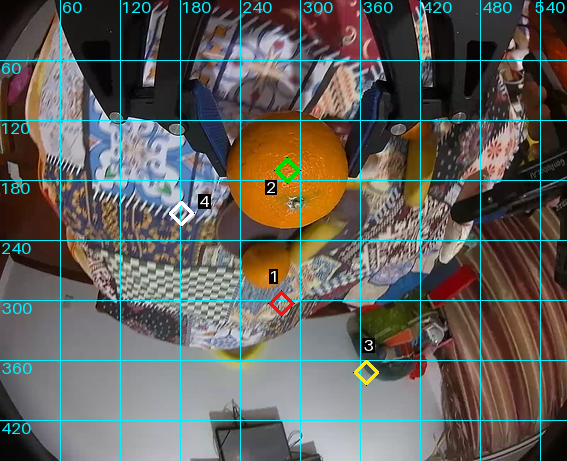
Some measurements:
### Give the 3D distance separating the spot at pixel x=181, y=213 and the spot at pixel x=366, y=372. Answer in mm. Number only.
1767

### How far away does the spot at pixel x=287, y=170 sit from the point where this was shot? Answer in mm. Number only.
91

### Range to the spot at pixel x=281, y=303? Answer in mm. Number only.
471

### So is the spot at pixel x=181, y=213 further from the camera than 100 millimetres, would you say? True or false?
True.

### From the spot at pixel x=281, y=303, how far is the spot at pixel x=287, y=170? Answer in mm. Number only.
428

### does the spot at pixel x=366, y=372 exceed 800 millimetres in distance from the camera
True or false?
True.

